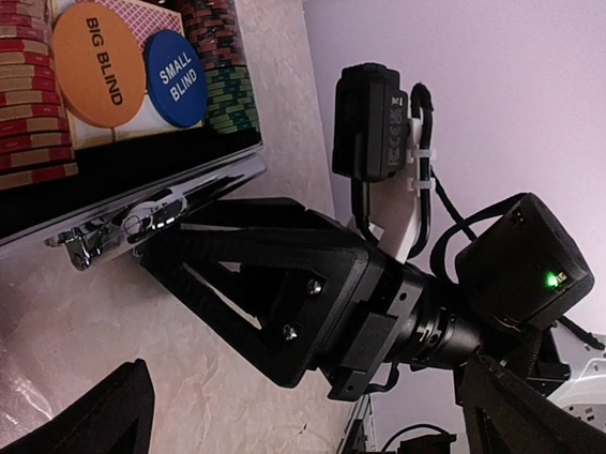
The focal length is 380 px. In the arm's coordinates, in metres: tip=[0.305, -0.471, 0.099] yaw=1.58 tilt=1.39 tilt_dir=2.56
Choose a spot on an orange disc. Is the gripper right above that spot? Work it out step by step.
Orange disc: at (99, 57)
Going straight down, the gripper lands at: (83, 369)
Offset right in the picture: about -0.052 m (measured parallel to the ground, though from here the point appears right of the landing spot)
Offset up in the picture: about 0.098 m
Picture right, in the arm's axes = (cos(yaw), sin(yaw)) = (cos(1.58), sin(1.58)) = (-0.009, 1.000)
Picture up, in the arm's axes = (-sin(yaw), cos(yaw)) = (-1.000, -0.009)
Move = offset right * picture right + offset up * picture up = -0.052 * (-0.009, 1.000) + 0.098 * (-1.000, -0.009) = (-0.098, -0.053) m
New position = tip + move = (0.305, -0.471) + (-0.098, -0.053) = (0.207, -0.524) m
Length of the move = sqrt((-0.098)^2 + (-0.053)^2) = 0.111 m
Lined up (within 0.02 m)? 0.111 >= 0.02, so no
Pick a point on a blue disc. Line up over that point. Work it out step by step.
Blue disc: at (177, 84)
Going straight down, the gripper lands at: (83, 369)
Offset right in the picture: about -0.009 m (measured parallel to the ground, though from here the point appears right of the landing spot)
Offset up in the picture: about 0.123 m
Picture right, in the arm's axes = (cos(yaw), sin(yaw)) = (cos(1.58), sin(1.58)) = (-0.009, 1.000)
Picture up, in the arm's axes = (-sin(yaw), cos(yaw)) = (-1.000, -0.009)
Move = offset right * picture right + offset up * picture up = -0.009 * (-0.009, 1.000) + 0.123 * (-1.000, -0.009) = (-0.123, -0.010) m
New position = tip + move = (0.305, -0.471) + (-0.123, -0.010) = (0.182, -0.481) m
Length of the move = sqrt((-0.123)^2 + (-0.010)^2) = 0.123 m
Already lined up (within 0.02 m)? 0.123 >= 0.02, so no
